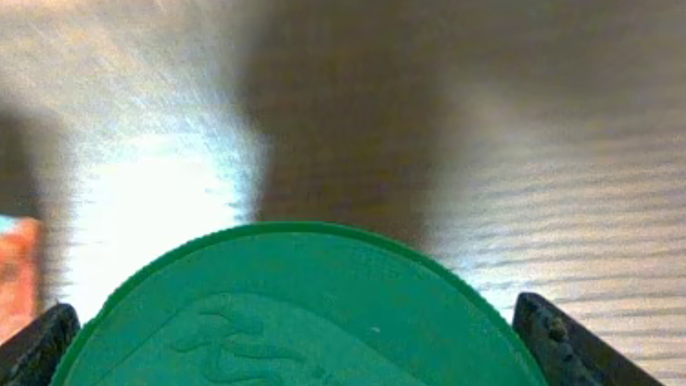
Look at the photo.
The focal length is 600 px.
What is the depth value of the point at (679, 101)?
0.142 meters
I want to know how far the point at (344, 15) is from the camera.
0.139 meters
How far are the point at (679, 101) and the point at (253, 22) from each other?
0.101 meters
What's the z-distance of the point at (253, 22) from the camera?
0.140 meters
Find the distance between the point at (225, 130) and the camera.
0.148 meters
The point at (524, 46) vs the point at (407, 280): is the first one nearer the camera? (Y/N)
N
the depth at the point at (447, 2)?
0.138 meters
